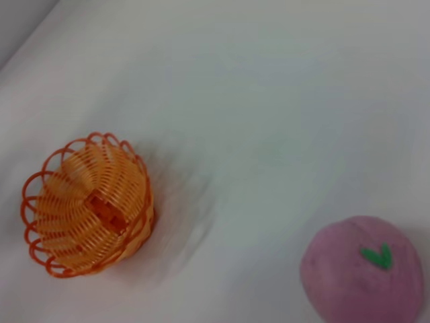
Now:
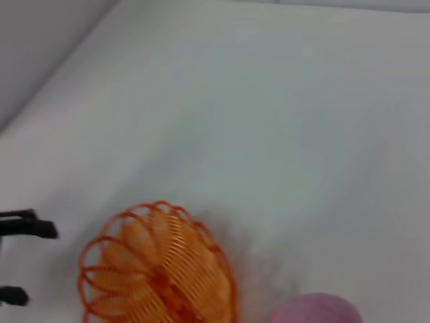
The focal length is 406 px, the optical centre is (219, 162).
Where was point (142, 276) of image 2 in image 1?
[81, 202]
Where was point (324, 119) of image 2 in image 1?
[234, 54]
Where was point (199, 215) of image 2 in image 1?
[132, 148]
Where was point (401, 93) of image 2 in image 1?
[293, 24]
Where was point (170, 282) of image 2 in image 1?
[106, 202]
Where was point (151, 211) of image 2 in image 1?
[86, 145]
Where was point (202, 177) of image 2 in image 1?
[135, 118]
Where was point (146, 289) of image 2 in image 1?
[84, 211]
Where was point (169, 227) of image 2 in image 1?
[103, 156]
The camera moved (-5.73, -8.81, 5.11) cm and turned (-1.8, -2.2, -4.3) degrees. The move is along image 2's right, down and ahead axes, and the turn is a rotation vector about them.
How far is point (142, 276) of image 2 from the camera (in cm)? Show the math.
In image 1: (81, 202)
Lens distortion: small
Corrected for the turn = (81, 202) rotated by (1.8, 2.2, 4.3) degrees = (96, 179)
Shift in y = 179 - 276 = -97 px
Pixels from centre = 179 - 162 = 17 px
Depth = (focal length * move down - pixels from centre * move ahead) / shift = (406 * (-8.81) - 17 * 5.11) / (-97) = (-3576.86 - 86.87) / (-97) = -3663.73 / (-97) = 37.8 cm
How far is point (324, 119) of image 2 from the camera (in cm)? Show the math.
In image 1: (234, 54)
Lens distortion: small
Corrected for the turn = (234, 54) rotated by (1.8, 2.2, 4.3) degrees = (258, 42)
Shift in y = 42 - 119 = -77 px
Pixels from centre = 42 - 162 = -120 px
Depth = (focal length * move down - pixels from centre * move ahead) / shift = (406 * (-8.81) - (-120) * 5.11) / (-77) = (-3576.86 - (-613.2)) / (-77) = -2963.66 / (-77) = 38.5 cm
